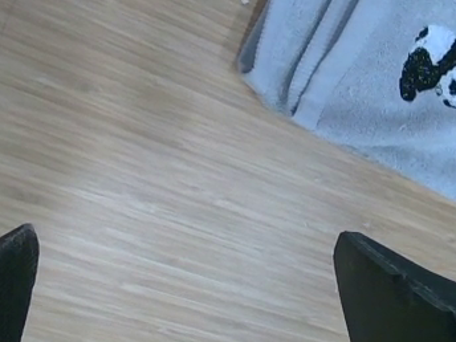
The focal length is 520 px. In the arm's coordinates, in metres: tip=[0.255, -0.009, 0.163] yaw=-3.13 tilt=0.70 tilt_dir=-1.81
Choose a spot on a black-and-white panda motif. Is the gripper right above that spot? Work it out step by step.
Black-and-white panda motif: at (444, 64)
Where the gripper would land: (136, 150)
Offset right in the picture ≈ 0.184 m
Offset up in the picture ≈ 0.050 m
Picture right, in the arm's axes = (cos(yaw), sin(yaw)) = (cos(-3.13), sin(-3.13)) = (-1.000, -0.012)
Picture up, in the arm's axes = (-sin(yaw), cos(yaw)) = (0.012, -1.000)
Move = offset right × picture right + offset up × picture up = 0.184 × (-1.000, -0.012) + 0.050 × (0.012, -1.000) = (-0.183, -0.052) m
Goal = tip + move = (0.255, -0.009) + (-0.183, -0.052) = (0.072, -0.061) m
Distance to move = √((-0.183)² + (-0.052)²) = 0.190 m
Lined up (within 0.02 m)? 0.190 ≥ 0.02, so no
